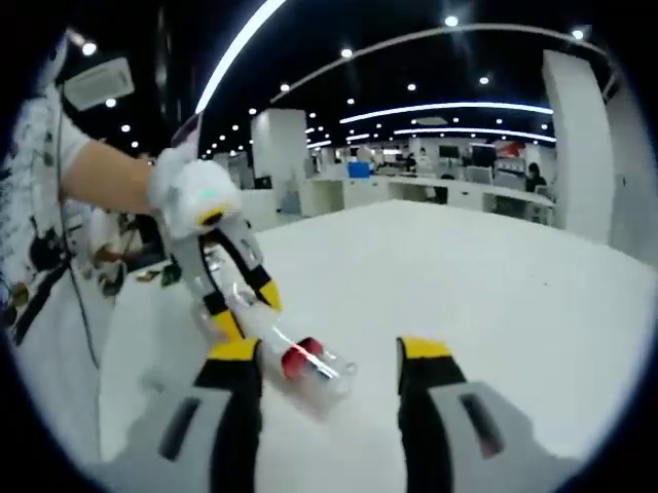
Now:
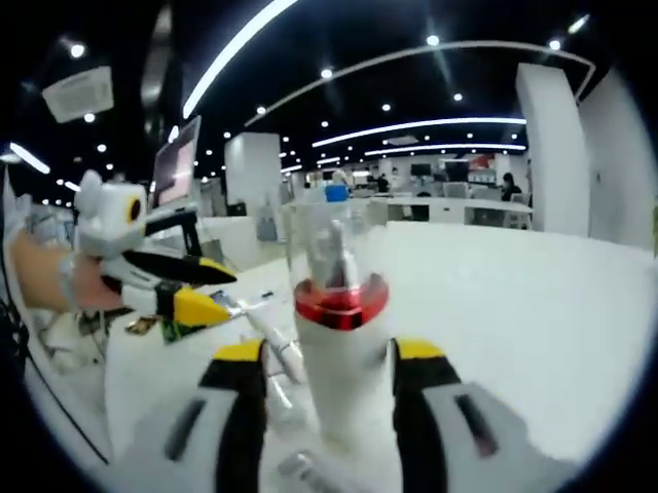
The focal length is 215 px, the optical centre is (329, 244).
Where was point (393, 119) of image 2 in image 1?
[420, 99]
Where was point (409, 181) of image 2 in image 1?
[438, 162]
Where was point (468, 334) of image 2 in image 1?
[379, 307]
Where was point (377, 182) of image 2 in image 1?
[406, 161]
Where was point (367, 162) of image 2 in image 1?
[397, 141]
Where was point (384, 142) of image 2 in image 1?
[412, 121]
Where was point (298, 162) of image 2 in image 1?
[327, 138]
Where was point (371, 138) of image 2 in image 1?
[400, 116]
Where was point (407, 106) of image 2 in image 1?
[433, 86]
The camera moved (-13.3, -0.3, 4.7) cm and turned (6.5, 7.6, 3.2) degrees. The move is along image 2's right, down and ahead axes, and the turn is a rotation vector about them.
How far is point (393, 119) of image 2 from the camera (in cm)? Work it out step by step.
In image 1: (420, 99)
Lens distortion: too large to triangulate
Depth by eye ≈ 407.9 cm
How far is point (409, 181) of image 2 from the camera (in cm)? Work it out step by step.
In image 1: (438, 162)
Lens distortion: too large to triangulate
Depth by eye ≈ 506.4 cm
